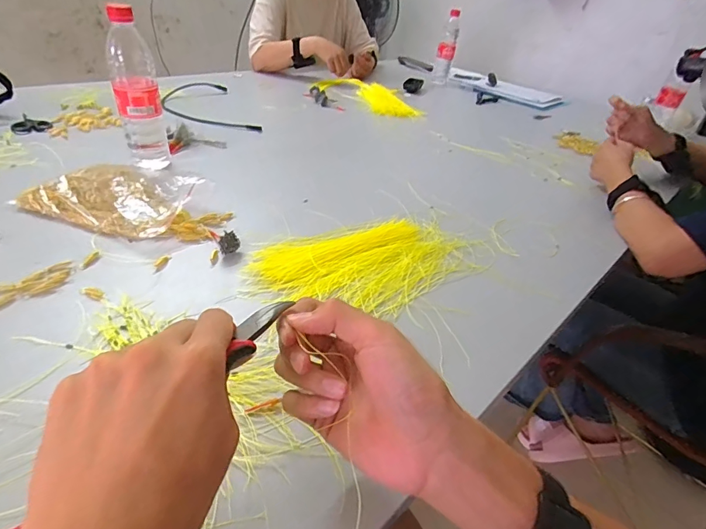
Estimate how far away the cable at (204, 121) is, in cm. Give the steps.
Edges: (164, 110), (262, 127)
Real size parallel to the image plane: about 22.2 cm
Size in the image = sqrt((262 - 164)^2 + (127 - 110)^2) = 99 px
Focal length: about 420 px
Distance from the camera = focal length * real size / size in the image = 420 * 22.2 / 99 = 94.2 cm
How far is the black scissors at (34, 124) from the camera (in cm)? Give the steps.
Edges: (10, 128), (52, 123)
Real size parallel to the image plane: about 7.8 cm
Size in the image = sqrt((52 - 10)^2 + (128 - 123)^2) = 42 px
Distance from the camera = focal length * real size / size in the image = 420 * 7.8 / 42 = 78.0 cm
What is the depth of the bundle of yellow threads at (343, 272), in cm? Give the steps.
Edges: (249, 285), (467, 243)
Real size parallel to the image plane: about 27.4 cm
Size in the image = sqrt((467 - 249)^2 + (285 - 243)^2) = 222 px
Distance from the camera = focal length * real size / size in the image = 420 * 27.4 / 222 = 51.8 cm
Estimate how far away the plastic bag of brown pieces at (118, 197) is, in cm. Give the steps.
Edges: (23, 192), (171, 223)
Real size parallel to the image plane: about 19.9 cm
Size in the image = sqrt((171 - 23)^2 + (223 - 192)^2) = 151 px
Distance from the camera = focal length * real size / size in the image = 420 * 19.9 / 151 = 55.4 cm
